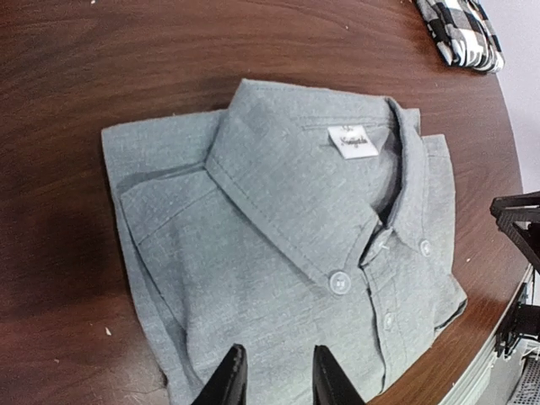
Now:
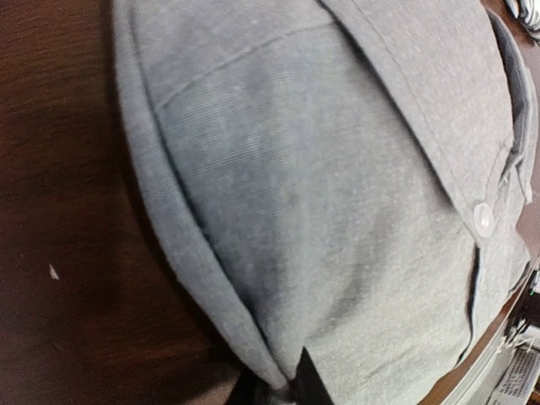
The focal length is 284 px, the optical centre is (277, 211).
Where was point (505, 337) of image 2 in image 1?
[497, 352]
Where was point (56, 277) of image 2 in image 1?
[110, 334]
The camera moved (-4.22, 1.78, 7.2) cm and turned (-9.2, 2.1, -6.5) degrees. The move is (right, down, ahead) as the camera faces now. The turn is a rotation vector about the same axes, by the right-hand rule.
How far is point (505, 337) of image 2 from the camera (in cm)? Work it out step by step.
Same point in image 1: (497, 352)
Lens distortion: too large to triangulate
Estimated depth ≈ 36.5 cm
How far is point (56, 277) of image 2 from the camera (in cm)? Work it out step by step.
Same point in image 1: (110, 334)
Lens distortion: too large to triangulate
Estimated depth ≈ 5.9 cm
